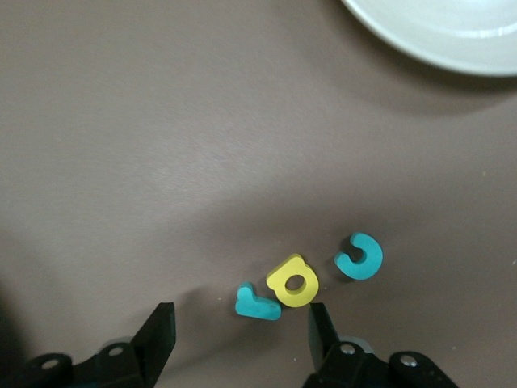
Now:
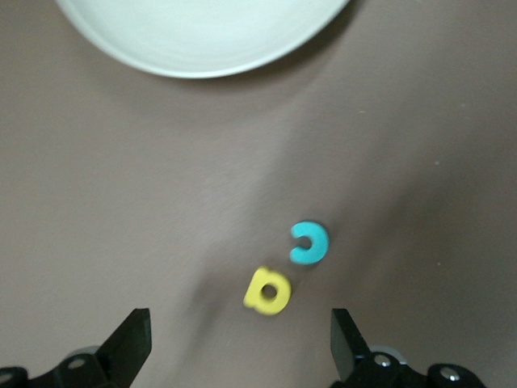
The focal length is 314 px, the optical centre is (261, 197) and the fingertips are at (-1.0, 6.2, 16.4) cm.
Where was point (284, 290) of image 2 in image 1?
[311, 288]
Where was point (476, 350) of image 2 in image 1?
out of view
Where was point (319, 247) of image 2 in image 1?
[368, 268]
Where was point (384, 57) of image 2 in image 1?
out of view
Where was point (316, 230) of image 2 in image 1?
[374, 252]
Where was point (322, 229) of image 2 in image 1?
[381, 254]
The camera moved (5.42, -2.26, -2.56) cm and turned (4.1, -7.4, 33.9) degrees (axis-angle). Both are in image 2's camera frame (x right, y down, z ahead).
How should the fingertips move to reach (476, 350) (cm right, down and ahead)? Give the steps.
Match in image 1: out of view, so can't triangulate
Depth ≈ 18.1 cm
Right of the camera = (x - centre x) · depth / focal length = (476 - 261) · 18.1 / 314 = 12.4 cm
Down from the camera = (y - centre y) · depth / focal length = (350 - 197) · 18.1 / 314 = 8.8 cm
From the fingertips = (right, down, depth) - fingertips = (12.4, 8.8, 18.1) - (-1.0, 6.2, 16.4) = (13.4, 2.6, 1.7) cm
Between the fingers? no
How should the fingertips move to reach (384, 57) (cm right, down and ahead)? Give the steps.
Match in image 1: out of view, so can't triangulate
Depth ≈ 18.8 cm
Right of the camera = (x - centre x) · depth / focal length = (384 - 261) · 18.8 / 314 = 7.4 cm
Down from the camera = (y - centre y) · depth / focal length = (57 - 197) · 18.8 / 314 = -8.4 cm
From the fingertips = (right, down, depth) - fingertips = (7.4, -8.4, 18.8) - (-1.0, 6.2, 16.4) = (8.4, -14.6, 2.4) cm
Between the fingers? no
